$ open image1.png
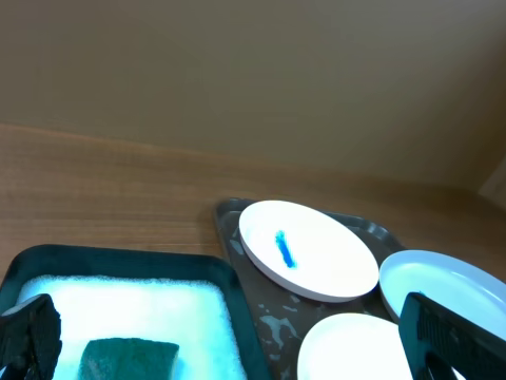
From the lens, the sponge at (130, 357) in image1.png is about 22.3 cm away.
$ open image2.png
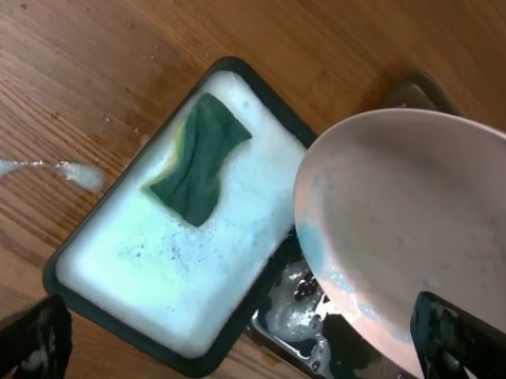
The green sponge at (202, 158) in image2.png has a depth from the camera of 34.0 cm.
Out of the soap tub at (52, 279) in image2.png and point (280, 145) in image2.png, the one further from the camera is point (280, 145) in image2.png.
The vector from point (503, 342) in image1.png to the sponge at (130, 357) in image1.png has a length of 21.8 cm.
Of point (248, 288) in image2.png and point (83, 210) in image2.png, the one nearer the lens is point (83, 210) in image2.png.
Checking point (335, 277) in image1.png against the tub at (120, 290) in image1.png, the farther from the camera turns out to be point (335, 277) in image1.png.
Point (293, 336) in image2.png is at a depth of 40.3 cm.
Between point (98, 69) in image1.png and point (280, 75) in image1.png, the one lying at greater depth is point (280, 75) in image1.png.
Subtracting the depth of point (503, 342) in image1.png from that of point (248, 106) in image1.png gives 55.6 cm.
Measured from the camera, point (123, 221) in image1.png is 39.5 cm away.
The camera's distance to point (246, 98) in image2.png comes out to 36.5 cm.
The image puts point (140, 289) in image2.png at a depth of 32.7 cm.
